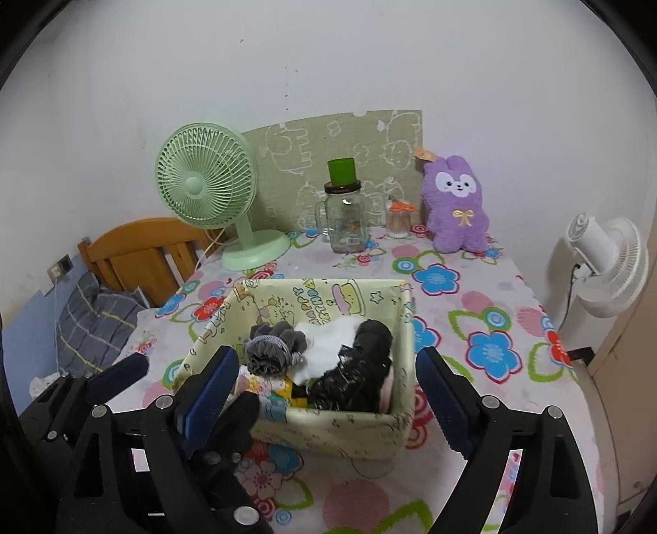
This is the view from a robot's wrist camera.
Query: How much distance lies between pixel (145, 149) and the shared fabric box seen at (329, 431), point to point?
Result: Just about 0.861 m.
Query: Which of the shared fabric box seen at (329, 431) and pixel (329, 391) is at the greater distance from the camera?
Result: Pixel (329, 391), by depth.
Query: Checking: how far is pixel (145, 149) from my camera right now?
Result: 0.554 m from the camera.
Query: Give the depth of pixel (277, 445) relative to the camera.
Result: About 0.213 m from the camera.
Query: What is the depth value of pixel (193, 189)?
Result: The camera is 0.377 m from pixel (193, 189).
